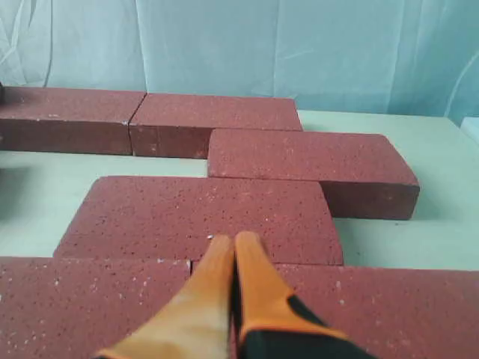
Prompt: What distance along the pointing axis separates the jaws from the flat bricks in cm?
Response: 20.7 cm

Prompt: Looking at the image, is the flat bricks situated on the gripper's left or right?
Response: left

